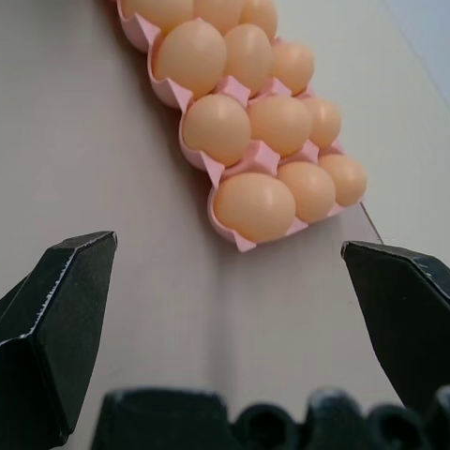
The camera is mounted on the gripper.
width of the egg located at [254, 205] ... 0.043 meters
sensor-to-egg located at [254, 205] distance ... 0.194 meters
